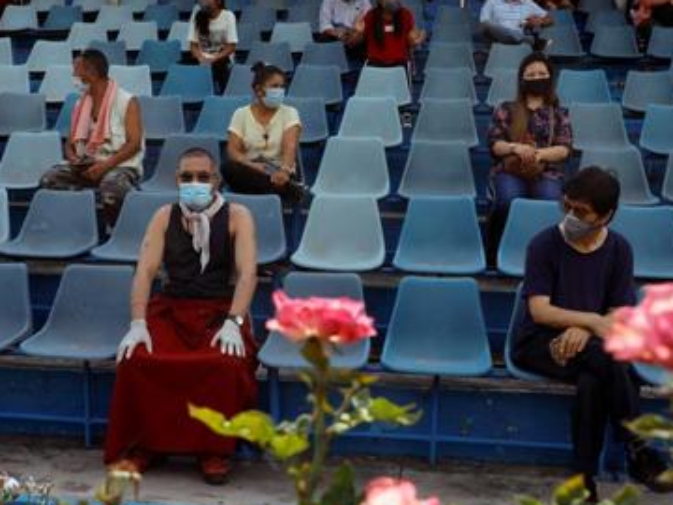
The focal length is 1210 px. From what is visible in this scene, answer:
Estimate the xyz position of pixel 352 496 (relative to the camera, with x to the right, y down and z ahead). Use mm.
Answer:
(17, 264, 1303)

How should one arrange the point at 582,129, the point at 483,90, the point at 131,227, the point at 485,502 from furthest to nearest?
the point at 483,90, the point at 582,129, the point at 131,227, the point at 485,502

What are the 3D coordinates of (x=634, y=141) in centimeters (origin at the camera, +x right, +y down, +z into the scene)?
(191, -71, 777)

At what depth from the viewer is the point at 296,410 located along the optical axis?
4953mm

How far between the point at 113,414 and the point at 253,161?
88.0 inches

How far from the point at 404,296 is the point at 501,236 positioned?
1027 millimetres

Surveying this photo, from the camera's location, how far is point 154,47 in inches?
349

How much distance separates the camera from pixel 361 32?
900 centimetres

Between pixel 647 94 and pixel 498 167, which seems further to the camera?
pixel 647 94

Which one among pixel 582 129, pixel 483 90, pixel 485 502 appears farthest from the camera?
pixel 483 90

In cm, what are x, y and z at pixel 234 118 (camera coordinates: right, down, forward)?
(-56, -73, 660)

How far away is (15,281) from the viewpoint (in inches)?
205

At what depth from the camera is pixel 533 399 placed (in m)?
4.73

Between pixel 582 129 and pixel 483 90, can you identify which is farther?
pixel 483 90

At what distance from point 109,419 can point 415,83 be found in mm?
5091

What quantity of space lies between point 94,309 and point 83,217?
87cm

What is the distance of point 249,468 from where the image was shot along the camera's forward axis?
4.65m

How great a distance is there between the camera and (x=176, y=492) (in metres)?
4.37

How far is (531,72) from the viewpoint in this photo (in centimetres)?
617

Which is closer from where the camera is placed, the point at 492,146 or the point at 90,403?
the point at 90,403

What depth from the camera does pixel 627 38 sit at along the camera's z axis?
9006 mm

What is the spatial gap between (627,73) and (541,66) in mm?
2775

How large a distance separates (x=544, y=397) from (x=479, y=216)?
2.15 meters
